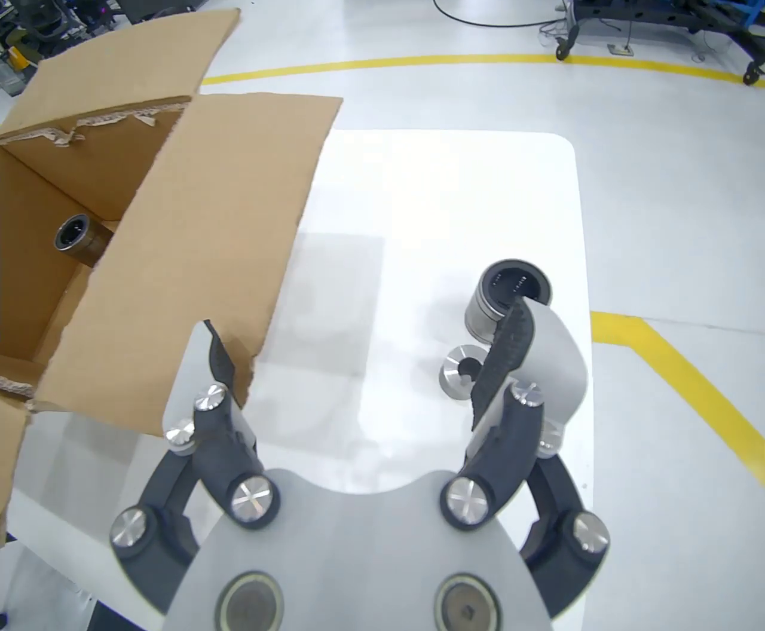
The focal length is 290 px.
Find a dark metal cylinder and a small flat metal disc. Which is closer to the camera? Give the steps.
Dark metal cylinder: at (74, 235), depth ≈ 31.1 cm
Small flat metal disc: at (459, 370), depth ≈ 21.4 cm
Compare the depths: 21.4 < 31.1
Closer: small flat metal disc
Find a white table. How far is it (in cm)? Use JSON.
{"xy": [447, 197], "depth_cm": 33.1}
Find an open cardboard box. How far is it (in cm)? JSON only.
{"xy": [197, 228], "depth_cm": 15.2}
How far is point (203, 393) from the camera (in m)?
0.080
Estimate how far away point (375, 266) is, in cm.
31.3
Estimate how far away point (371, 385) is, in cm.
26.6
